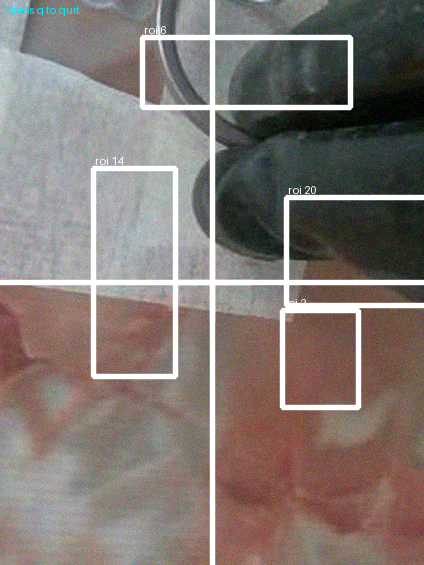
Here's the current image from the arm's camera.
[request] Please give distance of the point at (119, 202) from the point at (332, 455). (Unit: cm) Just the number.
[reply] 5.9
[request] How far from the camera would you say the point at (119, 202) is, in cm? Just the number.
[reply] 11.2
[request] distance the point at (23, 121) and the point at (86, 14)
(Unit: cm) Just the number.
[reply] 2.1
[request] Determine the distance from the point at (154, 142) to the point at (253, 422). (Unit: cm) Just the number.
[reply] 5.0
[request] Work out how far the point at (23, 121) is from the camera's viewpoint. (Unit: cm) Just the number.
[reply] 10.5
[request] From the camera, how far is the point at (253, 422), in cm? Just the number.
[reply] 12.2
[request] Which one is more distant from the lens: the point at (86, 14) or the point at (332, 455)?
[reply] point at (332, 455)
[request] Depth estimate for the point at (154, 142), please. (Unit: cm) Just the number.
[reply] 11.3
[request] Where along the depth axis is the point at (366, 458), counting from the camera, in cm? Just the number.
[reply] 13.2
